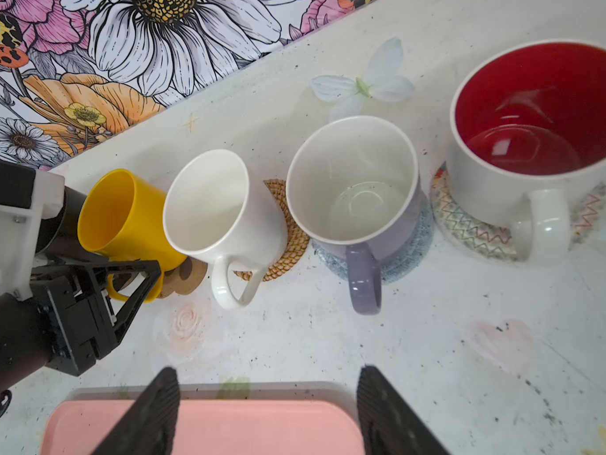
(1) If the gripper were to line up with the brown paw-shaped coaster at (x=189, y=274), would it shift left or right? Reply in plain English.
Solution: The answer is left.
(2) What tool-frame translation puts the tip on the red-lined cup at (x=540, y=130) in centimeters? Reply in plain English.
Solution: 19.4 centimeters to the right, 4.3 centimeters up and 14.7 centimeters forward to reach the red-lined cup at (x=540, y=130).
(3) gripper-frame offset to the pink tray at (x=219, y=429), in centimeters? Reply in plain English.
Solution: Using the gripper's own axes, the move from the fingertips to the pink tray at (x=219, y=429) is 4.2 centimeters to the left, 19.6 centimeters down and 9.7 centimeters forward.
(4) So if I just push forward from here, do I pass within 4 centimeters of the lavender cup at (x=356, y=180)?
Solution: no
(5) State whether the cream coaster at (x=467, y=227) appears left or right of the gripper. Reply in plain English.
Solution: Hmm, right.
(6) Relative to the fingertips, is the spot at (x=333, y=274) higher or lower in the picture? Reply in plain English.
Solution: The spot at (x=333, y=274) is higher in the picture.
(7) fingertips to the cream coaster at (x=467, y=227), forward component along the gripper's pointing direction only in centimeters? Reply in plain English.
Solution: Something like 13.7 centimeters.
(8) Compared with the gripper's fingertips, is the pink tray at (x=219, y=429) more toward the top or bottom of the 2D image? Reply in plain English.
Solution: The pink tray at (x=219, y=429) is nearer the bottom of the 2D image than the gripper's fingertips.
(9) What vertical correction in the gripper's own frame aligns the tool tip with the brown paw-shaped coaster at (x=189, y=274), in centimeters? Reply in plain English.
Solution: The up/down move of the end effector in its own frame that lines it up with the brown paw-shaped coaster at (x=189, y=274) is 12.5 centimeters down.
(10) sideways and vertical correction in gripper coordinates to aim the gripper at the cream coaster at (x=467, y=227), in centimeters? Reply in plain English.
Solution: The alignment correction needed for the cream coaster at (x=467, y=227) in the gripper's own frame is 15.7 centimeters to the right and 2.4 centimeters down.
